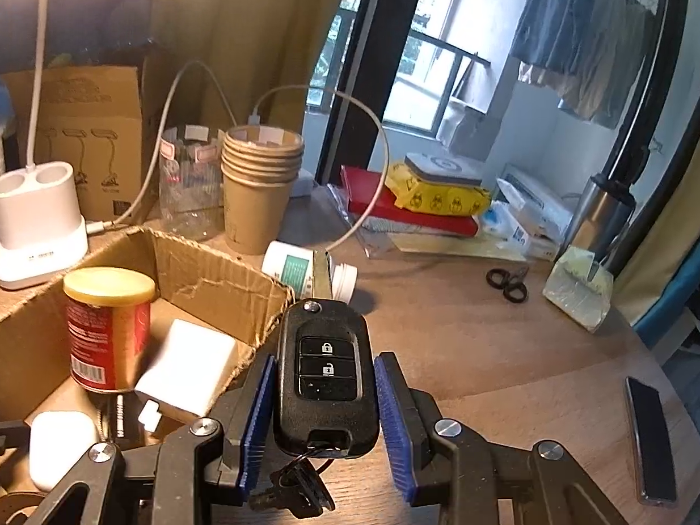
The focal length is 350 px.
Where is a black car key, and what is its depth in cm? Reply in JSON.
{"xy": [327, 411], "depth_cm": 10.0}
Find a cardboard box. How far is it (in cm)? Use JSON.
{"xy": [31, 358], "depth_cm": 15.3}
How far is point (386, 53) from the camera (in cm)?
46.1
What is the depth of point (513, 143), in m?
2.007
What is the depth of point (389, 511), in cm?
17.1
